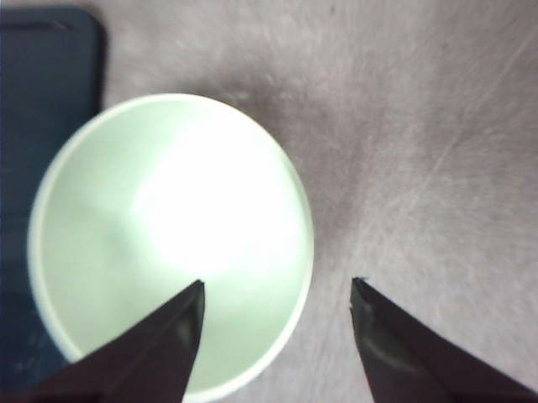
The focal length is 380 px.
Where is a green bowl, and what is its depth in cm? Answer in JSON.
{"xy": [171, 192], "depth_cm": 23.1}
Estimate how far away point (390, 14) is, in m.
0.208
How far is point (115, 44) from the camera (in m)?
0.240
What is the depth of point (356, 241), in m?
0.207
